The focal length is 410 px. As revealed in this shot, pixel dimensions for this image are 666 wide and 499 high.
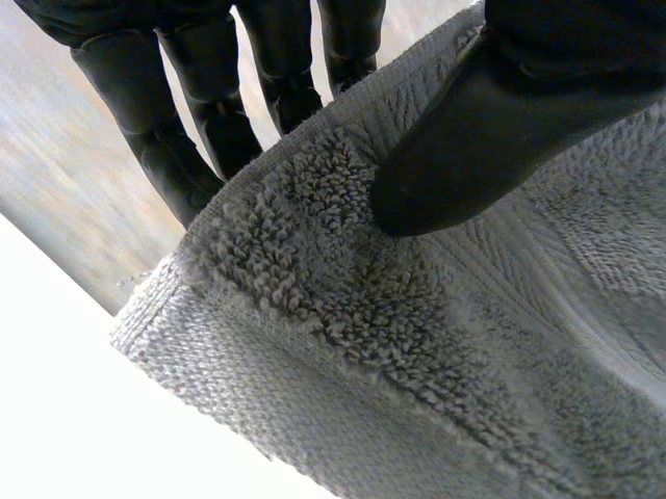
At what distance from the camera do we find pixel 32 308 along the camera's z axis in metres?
0.574

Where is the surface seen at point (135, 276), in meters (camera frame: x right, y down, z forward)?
(-0.315, 0.037, 0.647)

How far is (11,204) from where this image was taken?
60.9 cm

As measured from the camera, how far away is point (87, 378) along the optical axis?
534 millimetres

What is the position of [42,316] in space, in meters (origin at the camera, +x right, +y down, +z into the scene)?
(-0.408, 0.089, 0.565)

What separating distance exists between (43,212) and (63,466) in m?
0.363

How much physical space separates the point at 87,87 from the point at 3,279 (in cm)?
30.7

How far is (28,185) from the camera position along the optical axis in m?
0.609

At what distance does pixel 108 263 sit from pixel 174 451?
0.304 metres

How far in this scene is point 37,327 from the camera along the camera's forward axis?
553 mm

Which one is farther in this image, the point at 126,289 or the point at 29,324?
the point at 126,289

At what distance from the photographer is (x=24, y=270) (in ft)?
1.942

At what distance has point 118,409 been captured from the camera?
0.526m

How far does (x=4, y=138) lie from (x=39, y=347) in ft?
1.032

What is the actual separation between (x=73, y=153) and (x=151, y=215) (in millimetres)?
144

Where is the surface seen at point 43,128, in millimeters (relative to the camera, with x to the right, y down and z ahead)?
(-433, -186, 603)

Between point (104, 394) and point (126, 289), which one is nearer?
point (104, 394)

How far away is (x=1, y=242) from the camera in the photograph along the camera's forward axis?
1.948 feet

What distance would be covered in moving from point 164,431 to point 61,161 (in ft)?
1.398

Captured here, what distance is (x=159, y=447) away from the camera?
20.63 inches
